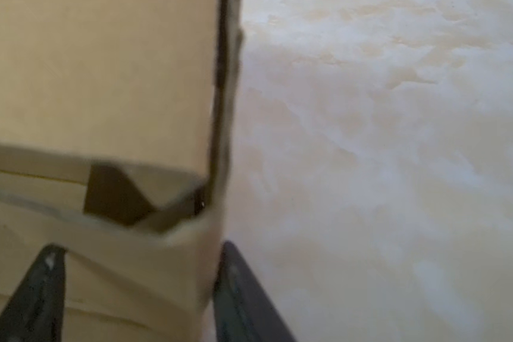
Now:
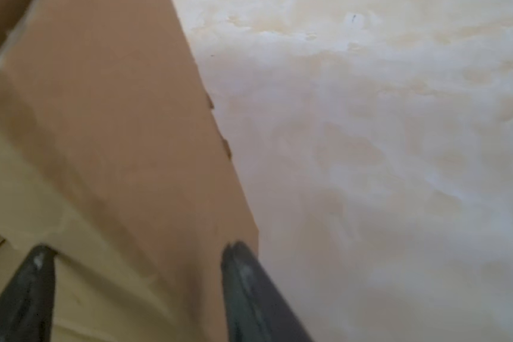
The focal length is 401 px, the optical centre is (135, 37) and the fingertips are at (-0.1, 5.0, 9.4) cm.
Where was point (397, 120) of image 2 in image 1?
[308, 86]
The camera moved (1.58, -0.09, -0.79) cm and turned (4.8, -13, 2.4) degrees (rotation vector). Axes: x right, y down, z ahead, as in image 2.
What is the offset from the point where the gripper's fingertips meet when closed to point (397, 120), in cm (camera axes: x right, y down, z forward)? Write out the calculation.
In image 1: (308, 86)
Lens distortion: small
With the camera's turn undone = (308, 86) rotated by (-4.8, 13, -2.4) degrees = (437, 120)
Shift in x = 437 - 397 = 40 px
Pixels from centre = 437 - 135 = 302 px
Depth = (focal length · move right - pixels from centre · move ahead) / shift = (401 · 1.58 - 302 · (-0.79)) / 40 = (633.58 - (-238.58)) / 40 = 872.16 / 40 = 21.8 cm
Right of the camera ≈ 14.3 cm
Down from the camera ≈ 4.2 cm
From the fingertips = (right, down, depth) - fingertips = (14.3, 4.2, 21.8) - (-0.1, 5.0, 9.4) = (14.4, -0.8, 12.4) cm
Between the fingers? no
